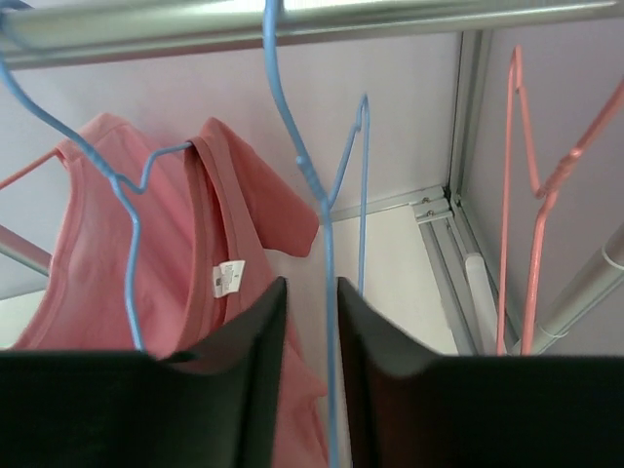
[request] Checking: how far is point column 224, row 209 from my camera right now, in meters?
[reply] 0.312
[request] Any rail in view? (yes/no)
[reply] Yes.
